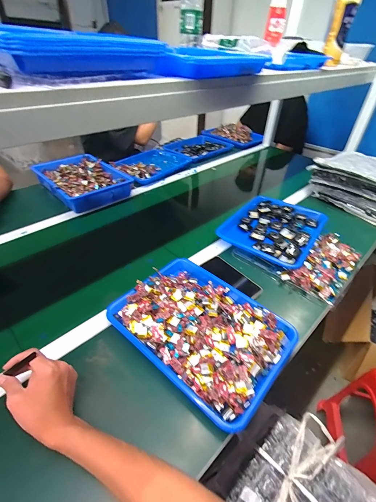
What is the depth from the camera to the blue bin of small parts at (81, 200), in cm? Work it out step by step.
Opposite edges: (30, 167), (132, 184)
True size across the view ≈ 40.2 cm
Size in pixels = √((132 - 30)² + (184 - 167)²) = 103 px
Focal length ≈ 260 px
Distance = focal length × true size / size in pixels = 260 × 40.2 / 103 = 101.5 cm
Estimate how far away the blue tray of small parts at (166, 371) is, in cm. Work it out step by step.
Opposite edges: (121, 295), (250, 420)
True size across the view ≈ 36.7 cm
Size in pixels = √((250 - 121)² + (420 - 295)²) = 180 px
Distance = focal length × true size / size in pixels = 260 × 36.7 / 180 = 53.0 cm
